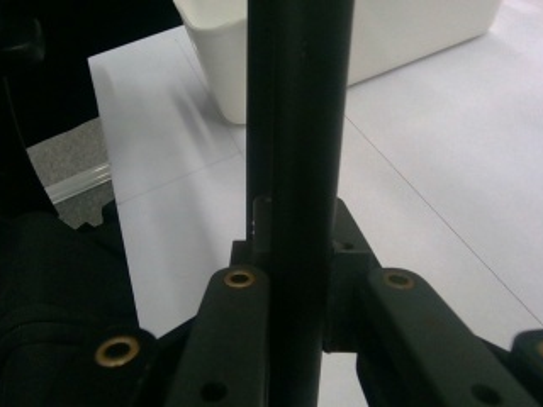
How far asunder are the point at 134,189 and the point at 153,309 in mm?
110

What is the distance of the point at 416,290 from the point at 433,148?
22.9 centimetres

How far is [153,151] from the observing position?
1.056 ft

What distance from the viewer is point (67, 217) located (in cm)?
122.5

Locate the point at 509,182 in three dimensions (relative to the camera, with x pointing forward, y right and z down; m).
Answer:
(0.247, 0.158, -0.014)

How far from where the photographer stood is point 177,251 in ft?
0.834

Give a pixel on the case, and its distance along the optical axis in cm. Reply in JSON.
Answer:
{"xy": [297, 170], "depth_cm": 6.8}

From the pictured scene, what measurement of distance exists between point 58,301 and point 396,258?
0.225m

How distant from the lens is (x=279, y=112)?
0.067 m

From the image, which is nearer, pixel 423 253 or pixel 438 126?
pixel 423 253

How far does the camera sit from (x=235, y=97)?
0.970 feet

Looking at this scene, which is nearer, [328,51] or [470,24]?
[328,51]

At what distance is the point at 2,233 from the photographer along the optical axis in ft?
1.012

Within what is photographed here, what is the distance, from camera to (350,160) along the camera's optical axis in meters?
0.280

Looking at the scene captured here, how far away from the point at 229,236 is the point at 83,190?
1.212 metres

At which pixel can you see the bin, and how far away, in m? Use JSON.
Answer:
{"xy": [397, 31], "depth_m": 0.302}

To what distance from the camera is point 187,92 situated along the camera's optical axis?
0.368 meters

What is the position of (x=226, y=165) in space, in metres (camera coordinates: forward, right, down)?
(0.298, -0.036, -0.031)

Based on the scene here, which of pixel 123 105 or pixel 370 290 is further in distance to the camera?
pixel 123 105
